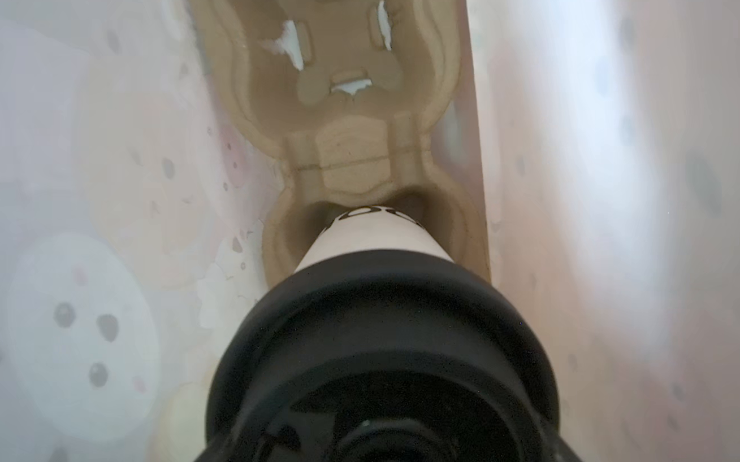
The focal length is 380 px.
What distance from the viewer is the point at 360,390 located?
0.240 feet

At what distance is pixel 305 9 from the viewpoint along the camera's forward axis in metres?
0.160

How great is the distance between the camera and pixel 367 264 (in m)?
0.083

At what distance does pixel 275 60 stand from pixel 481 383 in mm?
146

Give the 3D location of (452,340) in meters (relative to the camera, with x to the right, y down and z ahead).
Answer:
(0.016, 0.020, 0.074)

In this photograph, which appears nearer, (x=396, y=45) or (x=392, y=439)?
(x=392, y=439)

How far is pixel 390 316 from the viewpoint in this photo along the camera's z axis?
0.253ft

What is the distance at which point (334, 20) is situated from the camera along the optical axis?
16.2cm

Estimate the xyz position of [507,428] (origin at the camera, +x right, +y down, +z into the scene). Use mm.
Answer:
(26, 35, 73)

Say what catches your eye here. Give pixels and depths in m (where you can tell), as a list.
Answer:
- takeout coffee [376, 239]
- brown cup carrier [323, 27]: 0.163 m
- black sip lid [381, 340]: 0.072 m

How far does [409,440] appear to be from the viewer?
0.241 feet

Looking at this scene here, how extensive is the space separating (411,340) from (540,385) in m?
0.036

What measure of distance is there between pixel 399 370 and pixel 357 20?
144 millimetres

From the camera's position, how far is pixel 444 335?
74 mm

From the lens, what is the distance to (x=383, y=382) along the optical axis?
0.239 ft

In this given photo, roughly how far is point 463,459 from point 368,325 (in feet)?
0.101

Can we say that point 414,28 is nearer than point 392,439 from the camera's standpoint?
No
